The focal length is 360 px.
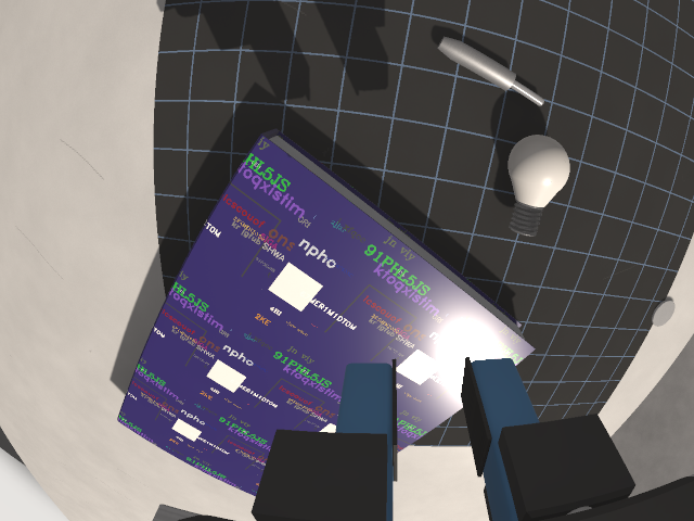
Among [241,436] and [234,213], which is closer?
[234,213]

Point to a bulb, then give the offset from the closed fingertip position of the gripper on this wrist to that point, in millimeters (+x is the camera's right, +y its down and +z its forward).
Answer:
(536, 179), offset (52, -67, 30)

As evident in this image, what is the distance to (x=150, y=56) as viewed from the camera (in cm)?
13.9

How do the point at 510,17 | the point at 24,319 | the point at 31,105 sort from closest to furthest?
the point at 510,17, the point at 31,105, the point at 24,319

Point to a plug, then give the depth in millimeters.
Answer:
[485,67], 126 millimeters

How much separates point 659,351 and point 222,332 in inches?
11.88

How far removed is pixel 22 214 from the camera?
7.09 inches

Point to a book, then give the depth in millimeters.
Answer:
[301, 320], 167 millimeters

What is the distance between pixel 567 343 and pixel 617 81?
0.157m

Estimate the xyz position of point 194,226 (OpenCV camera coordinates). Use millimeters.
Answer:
(-79, -17, 175)

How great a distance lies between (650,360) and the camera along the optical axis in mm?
200

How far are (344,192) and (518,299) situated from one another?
11.1 cm

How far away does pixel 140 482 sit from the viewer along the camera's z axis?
1.041 ft

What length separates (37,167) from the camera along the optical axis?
16.6cm

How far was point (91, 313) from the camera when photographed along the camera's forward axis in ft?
0.685

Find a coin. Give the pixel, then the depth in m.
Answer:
(663,313), 0.178 m

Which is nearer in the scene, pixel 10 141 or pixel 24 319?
pixel 10 141

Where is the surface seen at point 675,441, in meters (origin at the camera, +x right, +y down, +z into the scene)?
(0.474, 0.273, 0.325)

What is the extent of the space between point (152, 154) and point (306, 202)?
9.0 cm

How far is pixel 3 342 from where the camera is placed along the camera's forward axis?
24.2 cm

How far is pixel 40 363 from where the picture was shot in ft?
0.801
